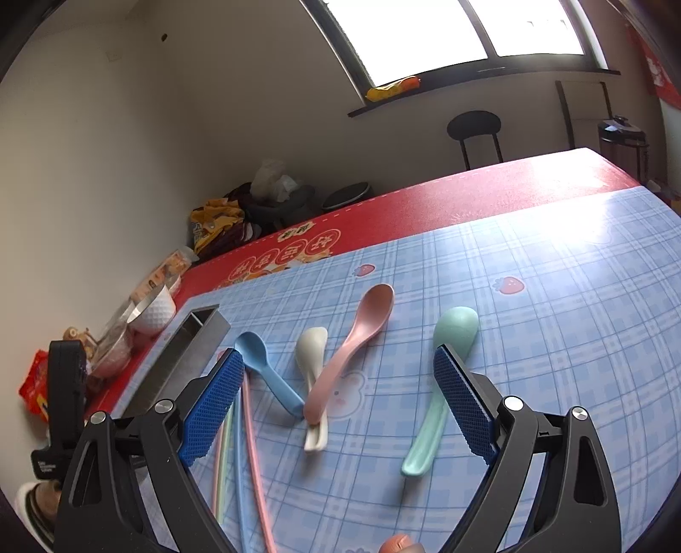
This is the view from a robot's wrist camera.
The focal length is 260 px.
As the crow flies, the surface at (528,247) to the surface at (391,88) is 40.1 inches.
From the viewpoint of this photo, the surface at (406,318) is 9.3 inches away.
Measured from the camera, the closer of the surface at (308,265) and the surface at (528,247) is the surface at (528,247).
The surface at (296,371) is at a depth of 9.7 inches.
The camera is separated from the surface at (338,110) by 39.6 inches.
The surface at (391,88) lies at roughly 34.2 inches from the camera.
